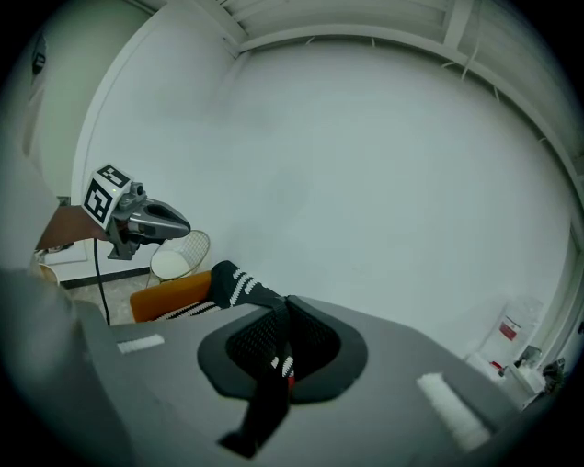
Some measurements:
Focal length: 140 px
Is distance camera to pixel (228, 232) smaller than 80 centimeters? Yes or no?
No
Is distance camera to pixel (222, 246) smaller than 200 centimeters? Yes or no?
Yes
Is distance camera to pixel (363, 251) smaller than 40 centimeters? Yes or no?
No
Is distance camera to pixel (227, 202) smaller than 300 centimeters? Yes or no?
Yes
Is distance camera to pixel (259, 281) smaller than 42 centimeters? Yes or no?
No
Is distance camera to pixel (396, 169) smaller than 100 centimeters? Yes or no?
Yes
